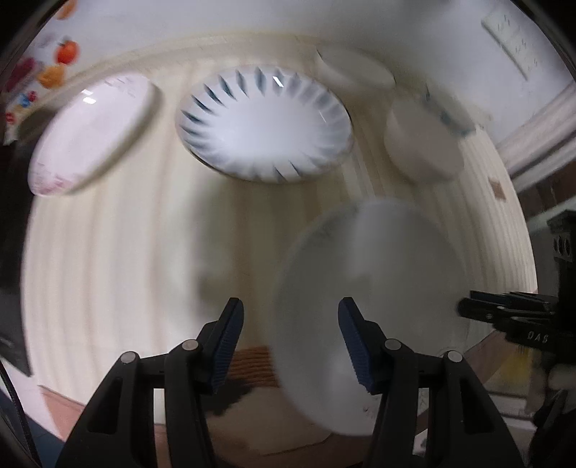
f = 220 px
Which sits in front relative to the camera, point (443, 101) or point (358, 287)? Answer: point (358, 287)
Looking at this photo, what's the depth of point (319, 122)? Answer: 23.6 cm
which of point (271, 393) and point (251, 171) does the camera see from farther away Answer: point (251, 171)
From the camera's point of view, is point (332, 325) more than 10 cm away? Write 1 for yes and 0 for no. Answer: 1
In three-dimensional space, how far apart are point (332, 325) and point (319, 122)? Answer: 22.2 cm
